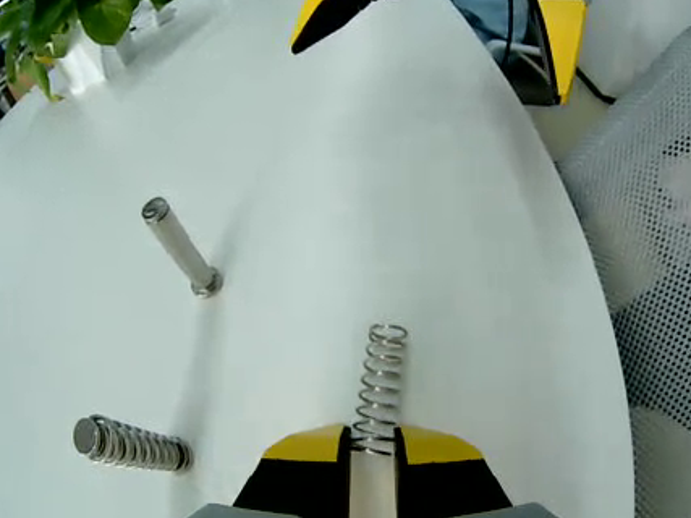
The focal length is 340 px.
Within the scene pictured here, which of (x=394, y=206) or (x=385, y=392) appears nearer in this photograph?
(x=385, y=392)

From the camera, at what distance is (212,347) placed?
0.472ft

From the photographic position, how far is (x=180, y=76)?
32.4 centimetres

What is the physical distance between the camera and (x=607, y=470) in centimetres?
9.5

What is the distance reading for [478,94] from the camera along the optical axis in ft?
0.825

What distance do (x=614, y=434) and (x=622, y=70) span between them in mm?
2533

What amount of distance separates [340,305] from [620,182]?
18.0cm

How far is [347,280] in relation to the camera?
158 mm

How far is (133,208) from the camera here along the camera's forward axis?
0.662 ft

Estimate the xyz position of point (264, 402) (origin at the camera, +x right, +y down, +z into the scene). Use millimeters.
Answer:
(-34, 58, 129)

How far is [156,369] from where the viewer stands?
138mm

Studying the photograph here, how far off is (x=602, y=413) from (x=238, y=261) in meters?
0.192

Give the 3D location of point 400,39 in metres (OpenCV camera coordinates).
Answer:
(0.059, -0.251, 0.329)

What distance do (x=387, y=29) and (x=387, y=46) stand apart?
64mm

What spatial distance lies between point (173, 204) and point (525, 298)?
20.9cm

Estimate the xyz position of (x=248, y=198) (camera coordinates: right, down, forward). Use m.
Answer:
(-0.057, -0.036, 0.194)

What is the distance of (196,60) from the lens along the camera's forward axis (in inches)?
13.70

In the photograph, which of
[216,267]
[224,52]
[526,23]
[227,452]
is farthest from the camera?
[526,23]

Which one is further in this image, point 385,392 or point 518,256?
point 518,256

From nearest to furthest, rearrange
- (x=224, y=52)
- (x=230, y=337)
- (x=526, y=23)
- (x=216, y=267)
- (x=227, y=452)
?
(x=227, y=452)
(x=230, y=337)
(x=216, y=267)
(x=224, y=52)
(x=526, y=23)

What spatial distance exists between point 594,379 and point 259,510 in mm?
148

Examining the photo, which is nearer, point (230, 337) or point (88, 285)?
point (230, 337)

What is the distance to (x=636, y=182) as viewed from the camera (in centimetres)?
14.2
